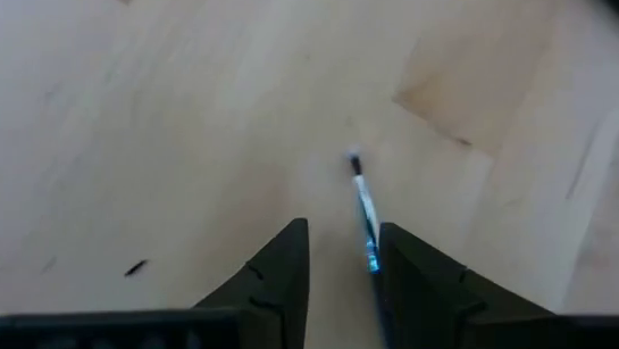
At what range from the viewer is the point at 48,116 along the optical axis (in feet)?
0.350

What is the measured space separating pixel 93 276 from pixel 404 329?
0.087 metres

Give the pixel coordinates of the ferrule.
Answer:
(366,208)

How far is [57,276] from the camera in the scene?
0.105m

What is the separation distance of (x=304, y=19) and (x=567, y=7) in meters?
0.105

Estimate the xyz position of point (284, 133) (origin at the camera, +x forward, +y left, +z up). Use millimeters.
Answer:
(118, 8, 13)

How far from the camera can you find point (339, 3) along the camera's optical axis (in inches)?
4.90

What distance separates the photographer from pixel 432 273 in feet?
0.237

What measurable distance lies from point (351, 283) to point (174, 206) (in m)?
0.061

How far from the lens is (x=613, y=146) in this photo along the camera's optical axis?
141 mm

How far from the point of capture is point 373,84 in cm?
12.5

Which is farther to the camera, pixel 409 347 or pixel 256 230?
pixel 256 230

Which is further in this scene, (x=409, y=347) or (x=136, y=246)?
(x=136, y=246)

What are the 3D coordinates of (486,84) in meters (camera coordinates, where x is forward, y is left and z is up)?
(0.132, -0.065, 0.033)

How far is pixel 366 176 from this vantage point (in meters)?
0.122

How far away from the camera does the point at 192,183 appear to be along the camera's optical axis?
11.3cm

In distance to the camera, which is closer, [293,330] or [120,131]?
[293,330]

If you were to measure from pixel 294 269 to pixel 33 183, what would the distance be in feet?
0.274
